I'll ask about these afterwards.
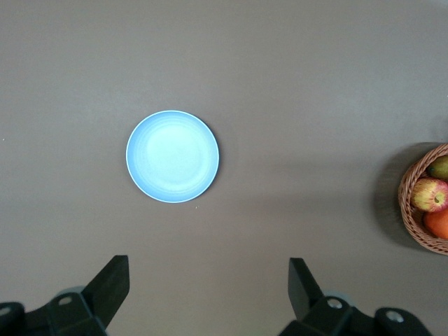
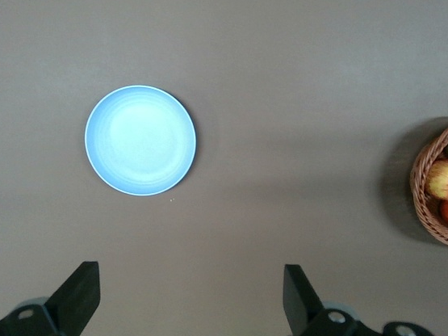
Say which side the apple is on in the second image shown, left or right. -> right
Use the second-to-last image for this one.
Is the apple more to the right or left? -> right
